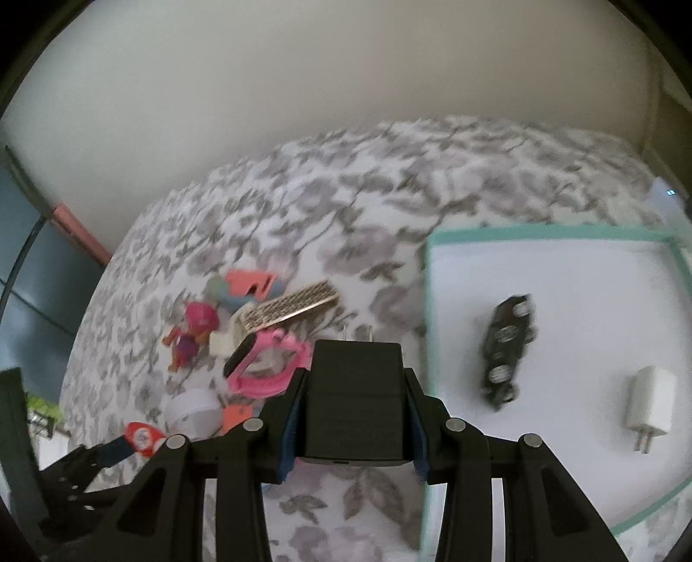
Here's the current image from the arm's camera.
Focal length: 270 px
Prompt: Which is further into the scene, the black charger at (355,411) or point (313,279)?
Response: In terms of distance to the camera, between the black charger at (355,411) and point (313,279) the larger belongs to point (313,279).

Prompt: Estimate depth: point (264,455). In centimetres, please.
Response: Relative to the camera, point (264,455) sits at a depth of 6.9 centimetres.

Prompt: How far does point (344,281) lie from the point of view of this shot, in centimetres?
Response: The camera sees point (344,281) at a depth of 23.3 centimetres.

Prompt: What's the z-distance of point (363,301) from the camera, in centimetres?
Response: Along the camera's viewing axis, point (363,301) is 21.7 centimetres out.

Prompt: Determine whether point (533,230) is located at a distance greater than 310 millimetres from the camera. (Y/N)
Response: N

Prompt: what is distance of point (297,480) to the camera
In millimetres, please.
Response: The distance between the lens and point (297,480) is 160 millimetres.

